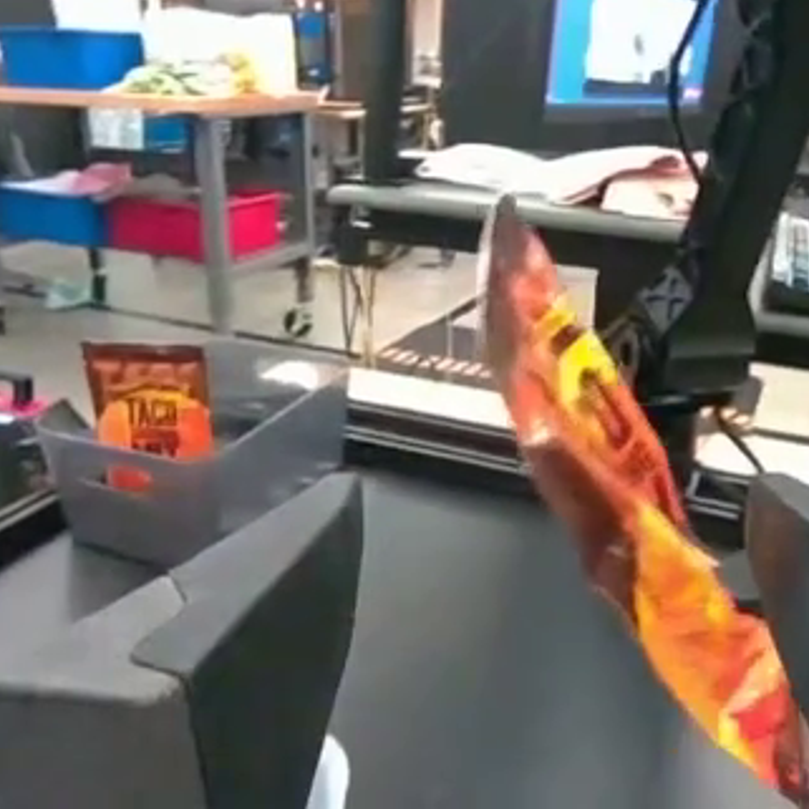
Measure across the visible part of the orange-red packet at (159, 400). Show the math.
Physical span: about 7.4 cm
Edge pixels: (94, 400), (207, 400)
Span in pixels = 207 - 94 = 113 px
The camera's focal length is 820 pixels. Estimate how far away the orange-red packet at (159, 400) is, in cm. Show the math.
Distance from the camera = focal length * physical span / span in pixels = 820 * 7.4 / 113 = 53.7 cm
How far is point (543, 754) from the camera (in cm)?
38.0
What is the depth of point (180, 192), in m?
3.29
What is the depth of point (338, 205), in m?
1.07
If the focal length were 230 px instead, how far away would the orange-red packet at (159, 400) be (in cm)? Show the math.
Distance from the camera = focal length * physical span / span in pixels = 230 * 7.4 / 113 = 15.1 cm
